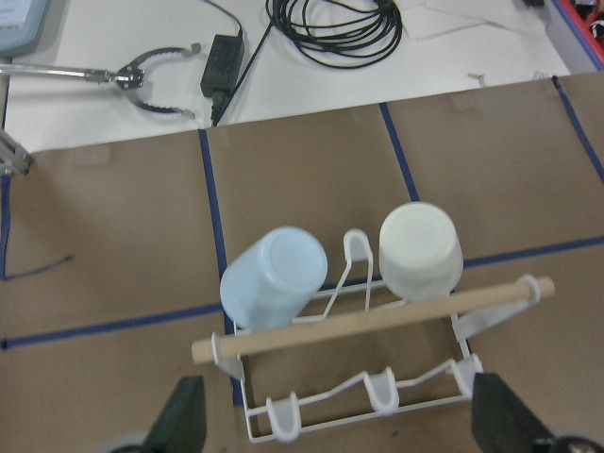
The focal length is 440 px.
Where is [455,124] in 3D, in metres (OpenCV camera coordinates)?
(0.194, -0.132, 0.564)

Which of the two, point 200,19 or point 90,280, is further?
point 200,19

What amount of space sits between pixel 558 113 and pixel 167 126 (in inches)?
21.16

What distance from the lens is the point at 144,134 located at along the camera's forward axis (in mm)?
640

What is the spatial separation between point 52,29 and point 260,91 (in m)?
0.372

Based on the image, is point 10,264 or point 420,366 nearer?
point 420,366

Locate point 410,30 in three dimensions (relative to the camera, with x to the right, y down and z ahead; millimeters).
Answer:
(176, -325, 728)

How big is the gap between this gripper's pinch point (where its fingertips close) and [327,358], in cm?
30.0

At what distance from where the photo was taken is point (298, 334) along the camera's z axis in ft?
0.941

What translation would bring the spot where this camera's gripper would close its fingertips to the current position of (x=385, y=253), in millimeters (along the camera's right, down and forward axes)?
(53, -36, 189)

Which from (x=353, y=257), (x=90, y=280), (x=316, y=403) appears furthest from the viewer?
(x=90, y=280)

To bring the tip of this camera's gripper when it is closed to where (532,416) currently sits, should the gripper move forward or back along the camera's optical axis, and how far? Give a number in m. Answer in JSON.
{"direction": "back", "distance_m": 0.044}

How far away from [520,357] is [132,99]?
0.608m

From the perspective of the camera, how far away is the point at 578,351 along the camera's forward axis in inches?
17.92

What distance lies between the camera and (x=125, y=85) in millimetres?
656

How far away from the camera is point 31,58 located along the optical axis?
0.695 m

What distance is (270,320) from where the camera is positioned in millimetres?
350

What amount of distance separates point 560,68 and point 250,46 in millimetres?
498

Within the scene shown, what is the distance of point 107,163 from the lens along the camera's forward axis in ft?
1.761

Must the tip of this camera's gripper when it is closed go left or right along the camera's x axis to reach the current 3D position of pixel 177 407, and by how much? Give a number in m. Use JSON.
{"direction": "left", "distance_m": 0.047}

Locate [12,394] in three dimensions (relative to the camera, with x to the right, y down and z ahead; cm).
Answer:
(-29.1, 16.7, 43.5)

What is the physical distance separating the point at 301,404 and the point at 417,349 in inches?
5.14

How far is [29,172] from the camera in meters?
0.530

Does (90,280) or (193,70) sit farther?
(193,70)

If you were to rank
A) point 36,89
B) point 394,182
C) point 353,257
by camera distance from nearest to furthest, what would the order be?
point 353,257 < point 394,182 < point 36,89

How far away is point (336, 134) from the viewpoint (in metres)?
0.556

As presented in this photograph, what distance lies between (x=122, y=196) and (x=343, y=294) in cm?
28.4
